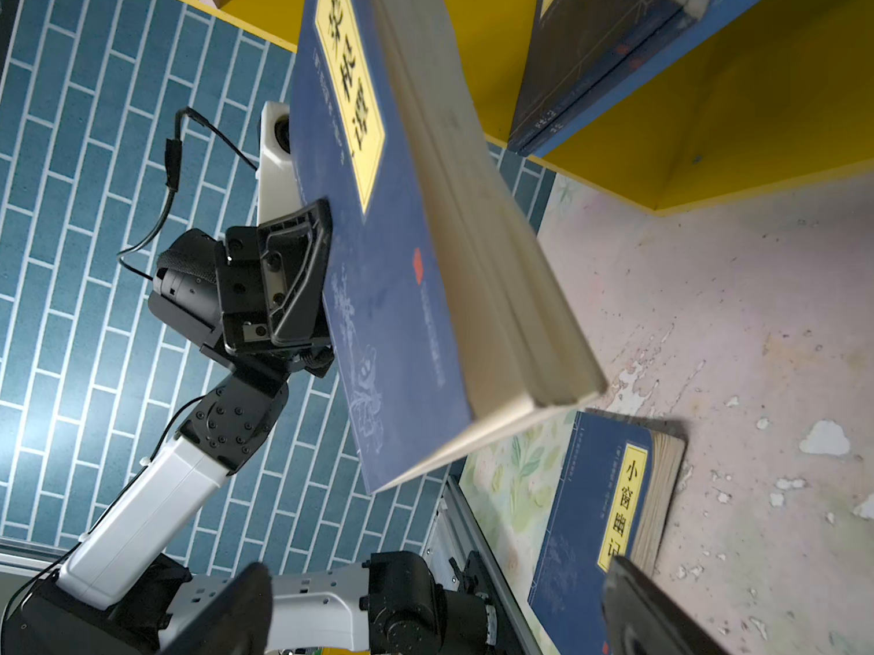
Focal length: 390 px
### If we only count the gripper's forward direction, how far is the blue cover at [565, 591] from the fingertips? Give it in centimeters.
15.2

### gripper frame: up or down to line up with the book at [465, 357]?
up

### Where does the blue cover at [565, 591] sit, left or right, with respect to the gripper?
right

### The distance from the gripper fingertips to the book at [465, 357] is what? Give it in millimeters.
53

